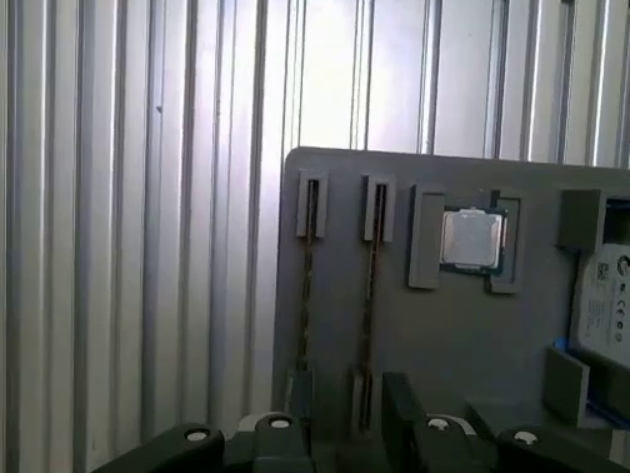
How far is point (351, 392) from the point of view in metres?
0.285

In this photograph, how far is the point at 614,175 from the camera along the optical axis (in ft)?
0.937

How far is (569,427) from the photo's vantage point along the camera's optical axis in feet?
0.964

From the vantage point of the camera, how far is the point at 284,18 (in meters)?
0.279

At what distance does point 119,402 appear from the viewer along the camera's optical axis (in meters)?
0.291

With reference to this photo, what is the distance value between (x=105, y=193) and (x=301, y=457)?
230 millimetres

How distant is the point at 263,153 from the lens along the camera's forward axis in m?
0.284

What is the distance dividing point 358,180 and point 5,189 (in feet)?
0.661

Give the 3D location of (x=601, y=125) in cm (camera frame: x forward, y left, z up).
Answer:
(28.8, -16.9, 6.5)

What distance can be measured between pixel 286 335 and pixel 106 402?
0.376 feet

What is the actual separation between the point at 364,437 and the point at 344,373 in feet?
0.122

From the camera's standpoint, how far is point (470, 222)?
275 millimetres

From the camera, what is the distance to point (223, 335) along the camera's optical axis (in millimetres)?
291

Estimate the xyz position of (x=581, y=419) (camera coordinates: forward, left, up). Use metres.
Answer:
(0.256, -0.139, -0.096)

